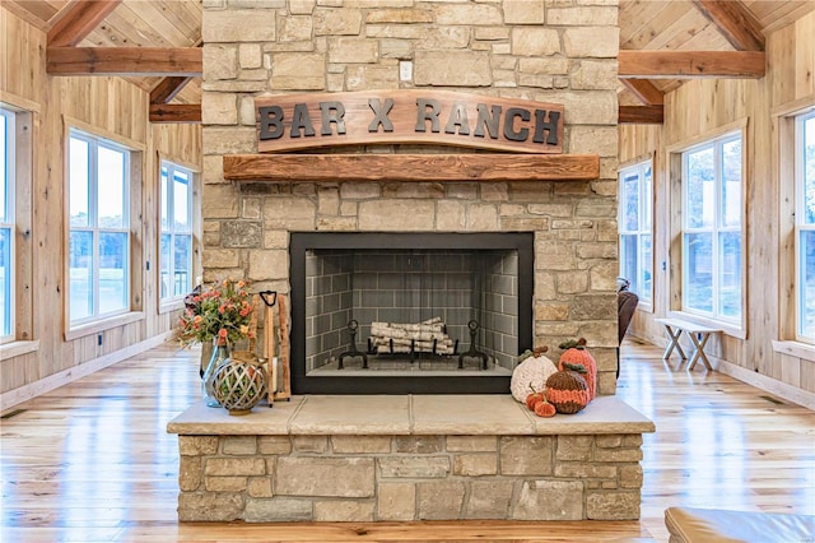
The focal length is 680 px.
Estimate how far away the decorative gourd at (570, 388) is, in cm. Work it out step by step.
Endpoints: (567, 363), (567, 414)
True size ≈ 23.5 cm
Size in pixels = 414 - 363 = 51 px
Distance from the camera = focal length · true size / size in pixels = 680 · 23.5 / 51 = 313.3 cm
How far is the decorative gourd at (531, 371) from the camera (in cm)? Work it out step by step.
Endpoints: (547, 347), (514, 399)
True size ≈ 30.6 cm
Size in pixels = √((547 - 514)² + (399 - 347)²) = 62 px
Distance from the camera = focal length · true size / size in pixels = 680 · 30.6 / 62 = 335.6 cm
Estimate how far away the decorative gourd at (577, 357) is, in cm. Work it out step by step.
Endpoints: (565, 340), (591, 400)
True size ≈ 32.8 cm
Size in pixels = √((591 - 565)² + (400 - 340)²) = 65 px
Distance from the camera = focal length · true size / size in pixels = 680 · 32.8 / 65 = 343.1 cm
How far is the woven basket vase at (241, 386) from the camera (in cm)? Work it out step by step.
Endpoints: (238, 359), (238, 415)
True size ≈ 25.7 cm
Size in pixels = 415 - 359 = 56 px
Distance from the camera = focal length · true size / size in pixels = 680 · 25.7 / 56 = 312.1 cm
